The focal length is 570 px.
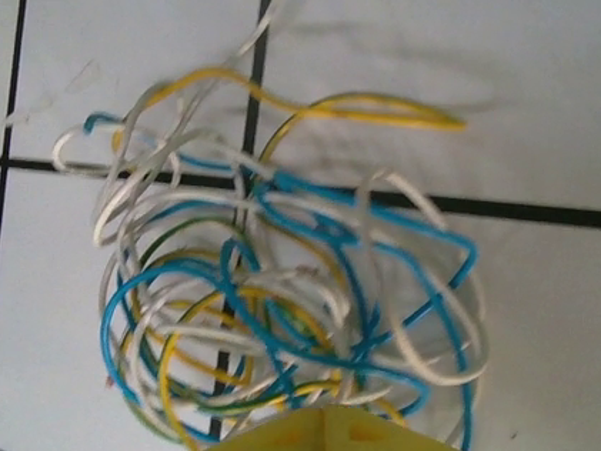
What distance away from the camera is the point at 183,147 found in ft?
0.530

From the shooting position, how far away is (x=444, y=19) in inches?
5.10

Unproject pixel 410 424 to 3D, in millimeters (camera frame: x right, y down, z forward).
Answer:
(25, 46, 128)

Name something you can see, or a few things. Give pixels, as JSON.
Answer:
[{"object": "cables", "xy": [284, 297]}]

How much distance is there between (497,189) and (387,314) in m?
0.036

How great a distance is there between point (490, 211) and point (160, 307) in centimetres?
8.6

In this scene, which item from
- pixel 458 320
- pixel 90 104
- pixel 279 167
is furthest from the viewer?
pixel 90 104

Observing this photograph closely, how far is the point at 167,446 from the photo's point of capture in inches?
6.28

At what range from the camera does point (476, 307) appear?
0.123 m

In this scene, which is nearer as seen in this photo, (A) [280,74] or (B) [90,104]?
(A) [280,74]

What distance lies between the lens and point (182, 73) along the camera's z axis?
164 mm

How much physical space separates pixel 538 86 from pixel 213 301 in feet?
0.305

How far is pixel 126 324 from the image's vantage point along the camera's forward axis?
0.166 metres

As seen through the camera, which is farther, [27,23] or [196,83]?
[27,23]

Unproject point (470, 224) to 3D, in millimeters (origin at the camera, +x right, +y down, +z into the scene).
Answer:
(38, 0, 124)

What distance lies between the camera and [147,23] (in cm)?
17.1

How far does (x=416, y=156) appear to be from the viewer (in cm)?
13.1

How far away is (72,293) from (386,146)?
0.364 feet
